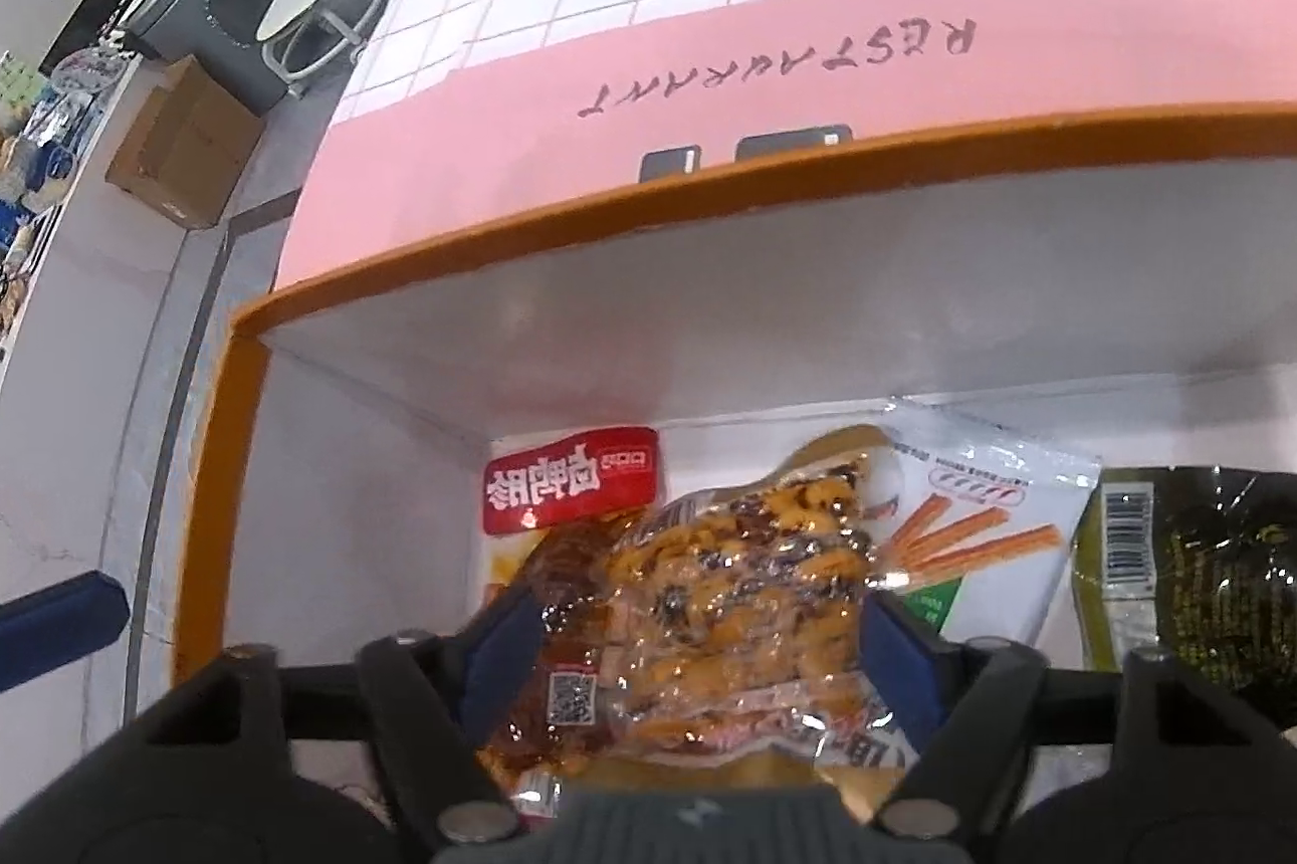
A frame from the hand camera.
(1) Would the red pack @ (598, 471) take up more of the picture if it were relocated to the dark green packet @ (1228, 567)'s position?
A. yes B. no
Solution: A
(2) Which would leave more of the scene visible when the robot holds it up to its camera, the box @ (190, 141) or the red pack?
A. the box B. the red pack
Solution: B
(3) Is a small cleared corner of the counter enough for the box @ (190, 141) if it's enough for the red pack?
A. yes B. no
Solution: B
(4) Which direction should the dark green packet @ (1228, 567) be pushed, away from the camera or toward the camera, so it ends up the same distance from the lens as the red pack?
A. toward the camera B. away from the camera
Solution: B
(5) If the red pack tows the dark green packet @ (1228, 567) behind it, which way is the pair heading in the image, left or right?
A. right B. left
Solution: B
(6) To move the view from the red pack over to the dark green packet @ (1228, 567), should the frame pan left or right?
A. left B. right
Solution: B
